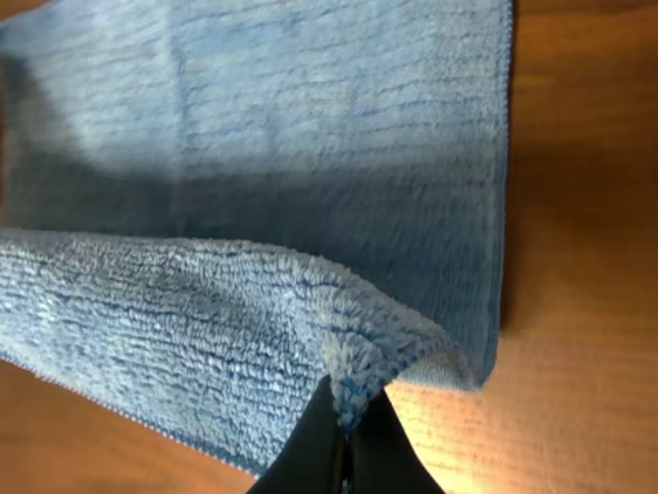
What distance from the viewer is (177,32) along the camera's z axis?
0.214m

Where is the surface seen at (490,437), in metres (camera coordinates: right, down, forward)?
(0.058, 0.069, 0.158)

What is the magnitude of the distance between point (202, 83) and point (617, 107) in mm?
171

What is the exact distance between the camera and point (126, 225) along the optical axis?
236mm

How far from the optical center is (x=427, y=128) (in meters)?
0.164

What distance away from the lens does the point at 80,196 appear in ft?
0.830

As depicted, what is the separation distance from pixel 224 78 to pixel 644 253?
181mm

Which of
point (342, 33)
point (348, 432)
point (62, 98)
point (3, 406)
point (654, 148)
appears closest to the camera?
point (348, 432)

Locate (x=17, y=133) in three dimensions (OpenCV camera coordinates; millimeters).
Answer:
(-192, -70, 280)

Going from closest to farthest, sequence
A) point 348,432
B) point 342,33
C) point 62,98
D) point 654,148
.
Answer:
point 348,432
point 654,148
point 342,33
point 62,98

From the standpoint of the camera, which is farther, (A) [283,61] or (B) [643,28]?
(A) [283,61]

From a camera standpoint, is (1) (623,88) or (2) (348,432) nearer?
(2) (348,432)

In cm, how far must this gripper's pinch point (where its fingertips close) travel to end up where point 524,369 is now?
8.7

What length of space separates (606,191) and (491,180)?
3.6 centimetres

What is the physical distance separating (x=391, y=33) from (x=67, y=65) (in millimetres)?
194

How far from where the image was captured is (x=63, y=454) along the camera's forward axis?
0.267 meters

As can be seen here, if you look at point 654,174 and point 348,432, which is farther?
point 654,174

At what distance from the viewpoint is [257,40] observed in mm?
196

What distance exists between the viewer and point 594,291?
14.1 cm

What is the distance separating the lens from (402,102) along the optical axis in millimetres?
169

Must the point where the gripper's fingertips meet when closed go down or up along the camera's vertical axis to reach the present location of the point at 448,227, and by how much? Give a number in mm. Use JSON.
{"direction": "up", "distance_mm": 42}

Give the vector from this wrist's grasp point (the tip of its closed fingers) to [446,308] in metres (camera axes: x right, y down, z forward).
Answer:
(0.039, -0.012, 0.067)

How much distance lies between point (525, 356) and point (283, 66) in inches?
5.92

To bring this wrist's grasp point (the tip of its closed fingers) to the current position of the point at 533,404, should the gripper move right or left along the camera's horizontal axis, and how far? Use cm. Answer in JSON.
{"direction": "right", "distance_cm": 6.7}

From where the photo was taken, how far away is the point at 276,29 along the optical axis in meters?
0.191

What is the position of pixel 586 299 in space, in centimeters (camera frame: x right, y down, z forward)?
(8.5, 1.7, 14.3)
